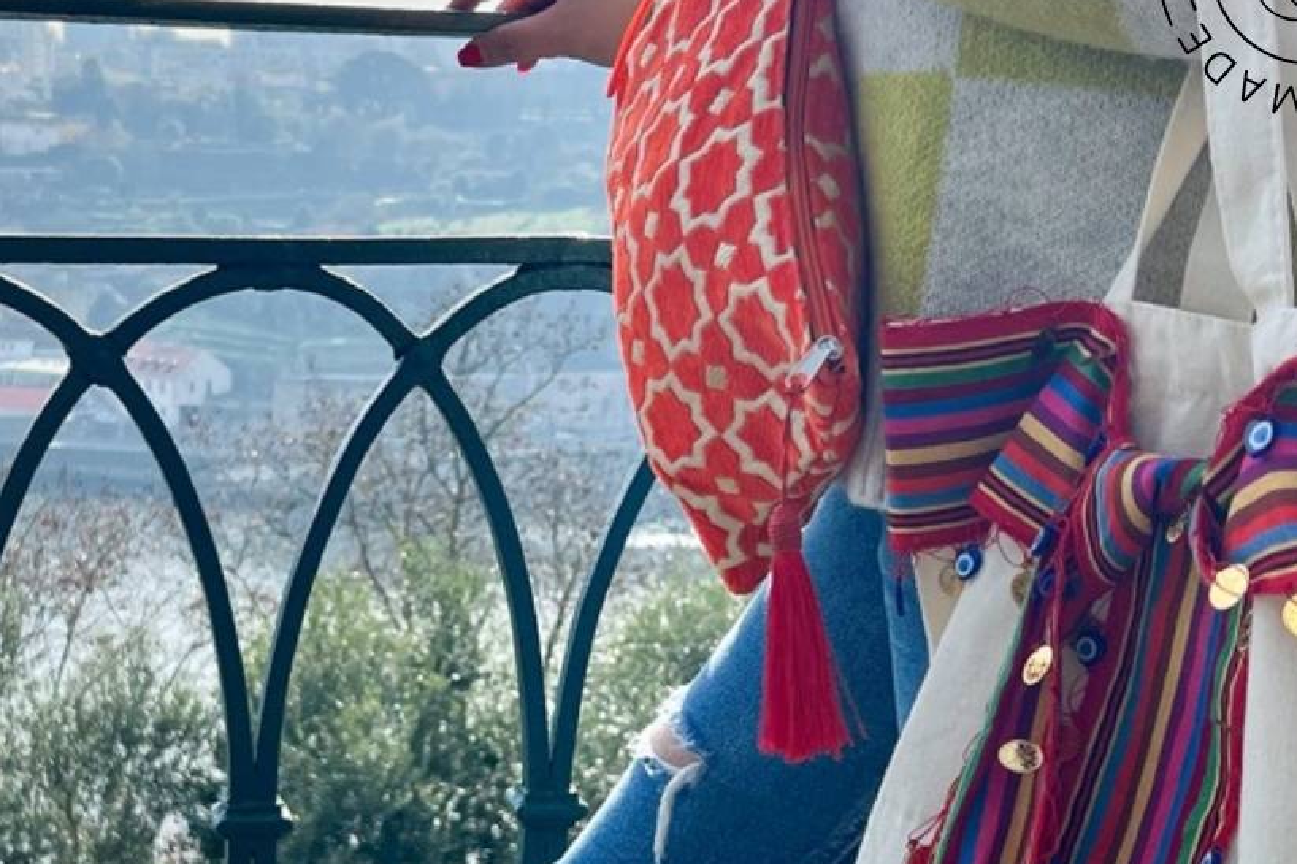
* **straight-line distance the red tassel at 798,657 to pixel 883,135:** 0.2 m
* **the orange patterned bag at 744,278 camera range:** 1.4 m
* **sensor-to-red tassel at 798,657 distance:** 1.4 m
* **distance camera to pixel 1077,603:** 1.3 m
* **real distance the orange patterned bag at 744,278 to pixel 1077,603:** 0.2 m
* **camera depth of pixel 1031,313:** 1.3 m
